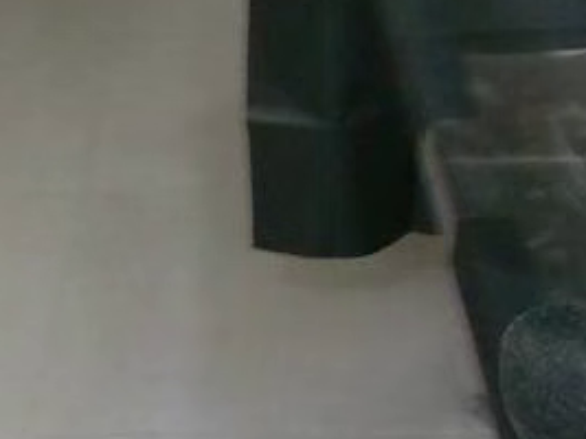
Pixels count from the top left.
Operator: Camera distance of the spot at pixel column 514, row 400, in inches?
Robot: Maybe 4.0in.
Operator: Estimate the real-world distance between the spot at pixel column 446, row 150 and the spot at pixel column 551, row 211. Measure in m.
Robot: They're about 0.053m apart.
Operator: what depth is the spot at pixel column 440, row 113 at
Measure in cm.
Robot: Looks like 36.3cm.
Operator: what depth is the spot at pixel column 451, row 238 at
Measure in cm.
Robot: Its depth is about 31.3cm.
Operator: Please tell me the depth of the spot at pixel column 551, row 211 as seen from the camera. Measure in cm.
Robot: About 30.4cm.
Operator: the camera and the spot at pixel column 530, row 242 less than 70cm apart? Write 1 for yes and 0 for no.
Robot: 1
